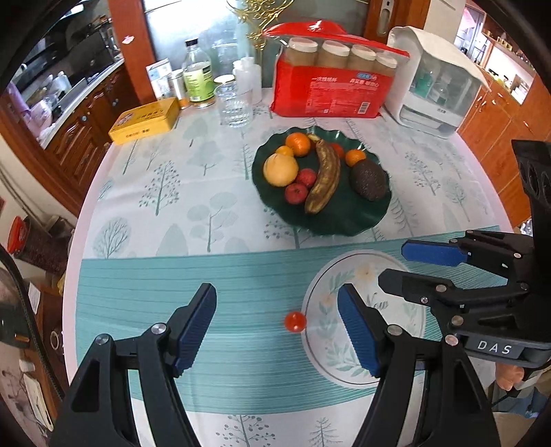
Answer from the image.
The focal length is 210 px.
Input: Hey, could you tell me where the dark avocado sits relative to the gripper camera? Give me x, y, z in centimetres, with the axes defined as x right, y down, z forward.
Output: (14.6, -8.3, 29.9)
